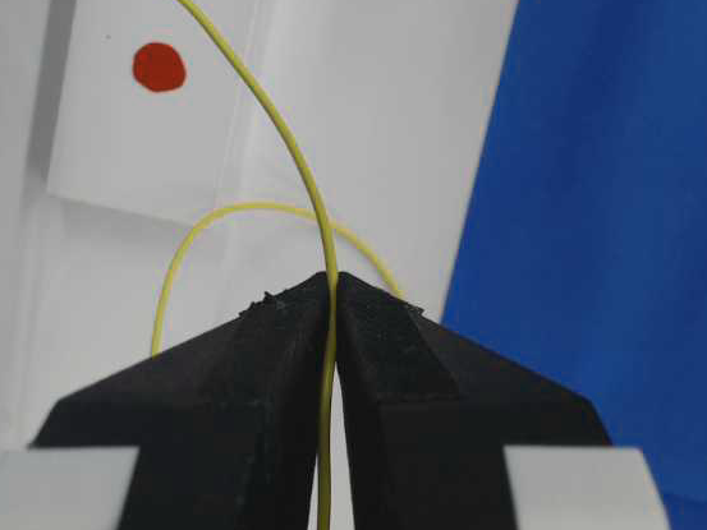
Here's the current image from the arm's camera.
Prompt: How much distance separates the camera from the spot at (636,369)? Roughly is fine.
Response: 13 inches

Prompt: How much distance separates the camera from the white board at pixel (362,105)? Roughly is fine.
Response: 11 inches

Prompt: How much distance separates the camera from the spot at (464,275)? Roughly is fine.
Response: 12 inches

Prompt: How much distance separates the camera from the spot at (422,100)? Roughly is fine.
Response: 11 inches

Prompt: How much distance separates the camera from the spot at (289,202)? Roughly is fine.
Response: 11 inches

